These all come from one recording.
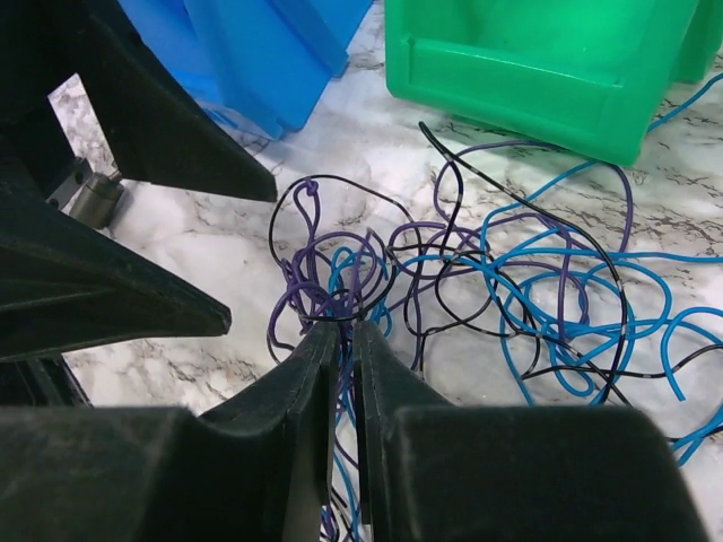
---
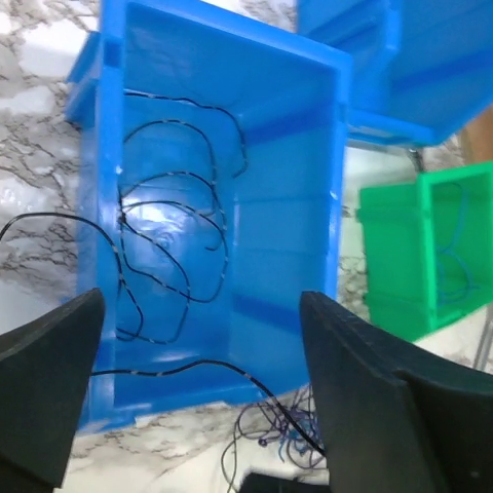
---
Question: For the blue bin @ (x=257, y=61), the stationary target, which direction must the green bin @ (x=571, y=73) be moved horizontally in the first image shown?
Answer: left

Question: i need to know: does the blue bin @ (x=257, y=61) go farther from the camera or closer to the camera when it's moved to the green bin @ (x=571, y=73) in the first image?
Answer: closer

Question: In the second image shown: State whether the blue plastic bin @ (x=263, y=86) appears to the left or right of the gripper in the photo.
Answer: right

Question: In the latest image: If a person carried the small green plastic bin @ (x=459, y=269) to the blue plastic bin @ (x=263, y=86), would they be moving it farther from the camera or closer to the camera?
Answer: closer

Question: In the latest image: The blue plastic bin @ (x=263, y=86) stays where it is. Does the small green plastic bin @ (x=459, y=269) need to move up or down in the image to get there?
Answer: up

